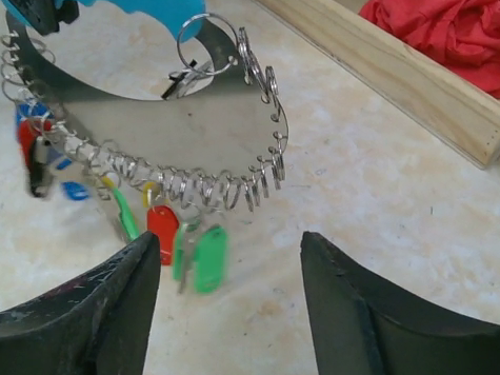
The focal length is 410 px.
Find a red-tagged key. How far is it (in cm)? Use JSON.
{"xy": [161, 219], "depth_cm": 26.1}
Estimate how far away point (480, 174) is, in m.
0.342
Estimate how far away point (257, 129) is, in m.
0.170
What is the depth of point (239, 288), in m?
0.275
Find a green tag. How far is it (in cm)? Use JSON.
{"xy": [210, 258], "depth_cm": 26.2}
